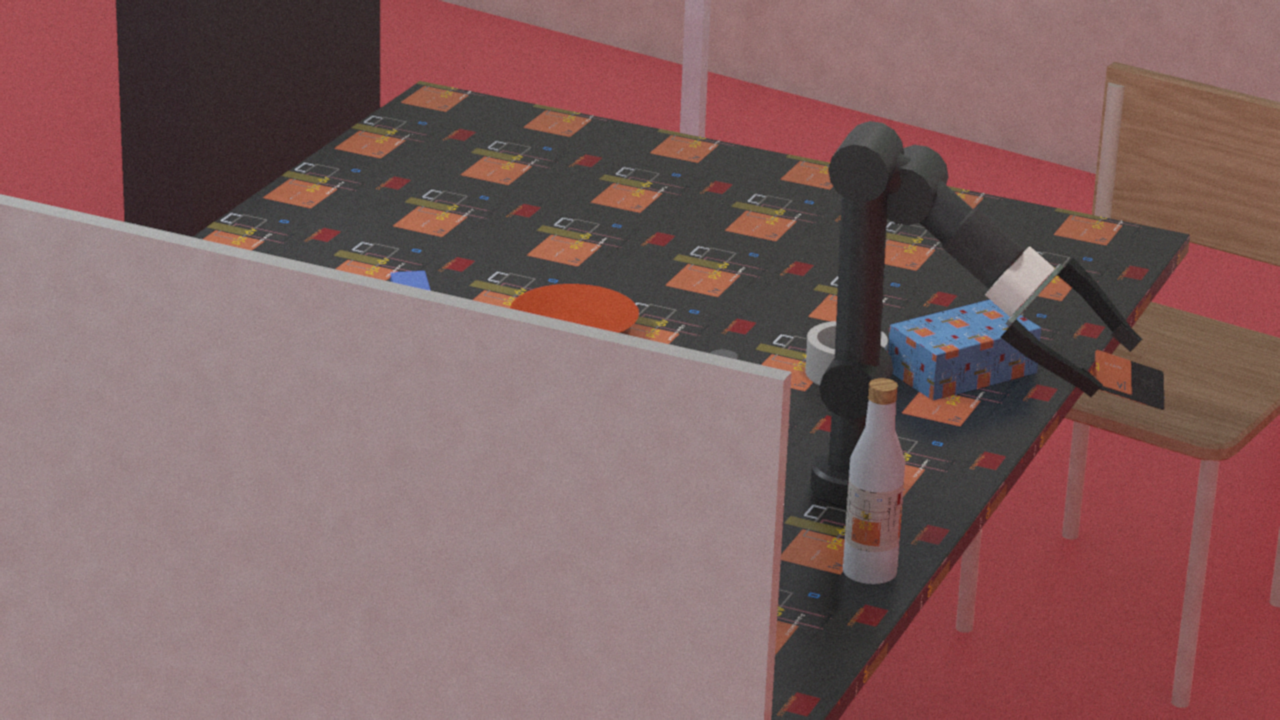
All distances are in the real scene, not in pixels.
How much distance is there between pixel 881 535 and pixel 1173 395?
5.048 ft

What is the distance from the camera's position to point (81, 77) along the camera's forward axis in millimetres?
7311

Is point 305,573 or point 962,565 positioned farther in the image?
point 962,565

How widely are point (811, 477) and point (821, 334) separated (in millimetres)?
338

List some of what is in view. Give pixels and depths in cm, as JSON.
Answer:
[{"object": "box", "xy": [957, 350], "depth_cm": 401.8}, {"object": "bottle", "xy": [875, 492], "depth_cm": 357.0}]

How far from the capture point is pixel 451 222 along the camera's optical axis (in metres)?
4.469

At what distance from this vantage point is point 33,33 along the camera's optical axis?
754.7 cm

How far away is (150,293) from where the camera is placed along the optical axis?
325.1 centimetres

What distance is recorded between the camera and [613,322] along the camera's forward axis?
13.735 feet

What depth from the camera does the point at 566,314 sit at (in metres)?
4.208

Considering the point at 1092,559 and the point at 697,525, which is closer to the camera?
the point at 697,525

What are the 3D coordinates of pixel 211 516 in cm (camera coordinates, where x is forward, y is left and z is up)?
(333.3, 43.6, -15.9)

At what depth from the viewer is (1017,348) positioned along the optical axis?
3612 mm

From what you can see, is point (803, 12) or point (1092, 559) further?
point (803, 12)

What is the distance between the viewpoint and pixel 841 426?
147.76 inches

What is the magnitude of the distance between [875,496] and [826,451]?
0.849 feet

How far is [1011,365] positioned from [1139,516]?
5.337 ft

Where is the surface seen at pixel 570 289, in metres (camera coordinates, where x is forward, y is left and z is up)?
(4.239, 0.090, 0.091)
